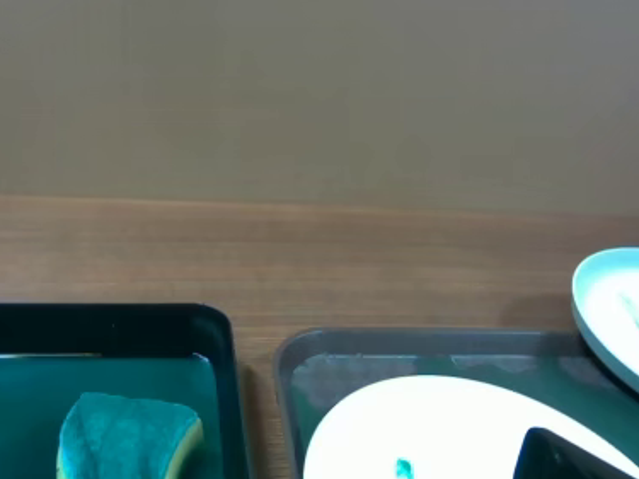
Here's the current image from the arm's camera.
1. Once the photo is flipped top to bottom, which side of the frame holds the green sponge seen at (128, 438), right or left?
left
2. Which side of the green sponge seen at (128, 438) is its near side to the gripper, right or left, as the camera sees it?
right
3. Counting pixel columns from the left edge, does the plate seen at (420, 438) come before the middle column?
no
